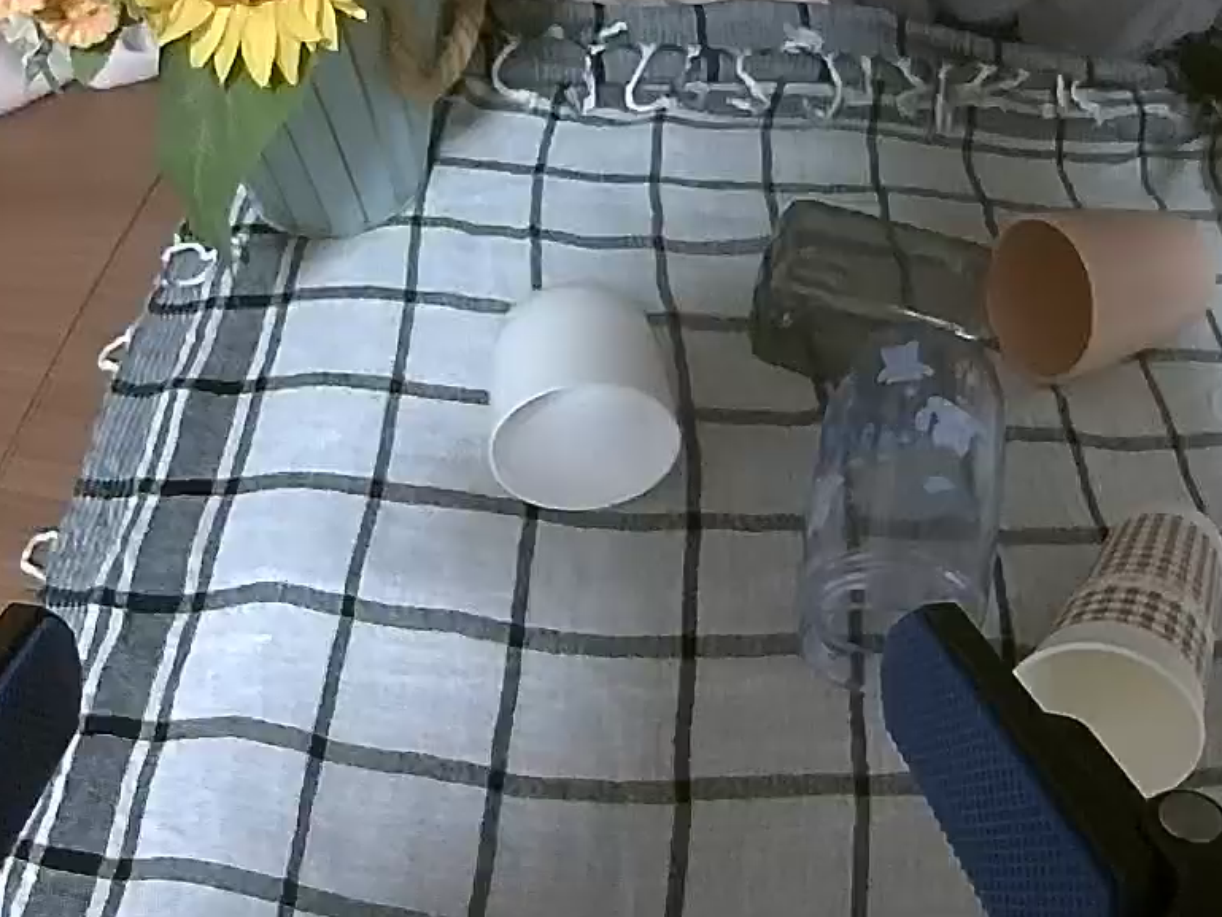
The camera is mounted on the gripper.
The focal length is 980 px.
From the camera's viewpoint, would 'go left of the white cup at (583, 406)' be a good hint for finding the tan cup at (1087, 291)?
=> no
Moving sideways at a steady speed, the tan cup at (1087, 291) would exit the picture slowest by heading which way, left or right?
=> left
